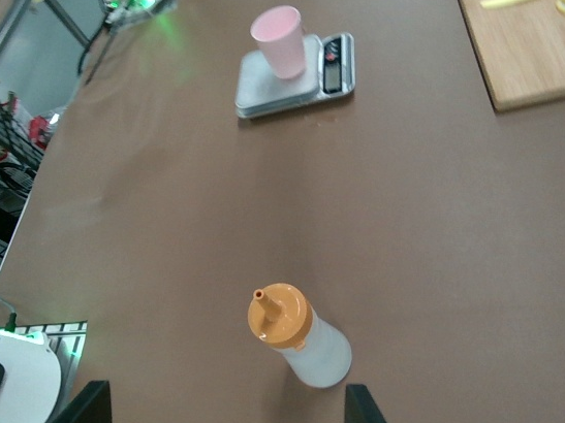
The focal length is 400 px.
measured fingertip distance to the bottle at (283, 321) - 6.3 in.
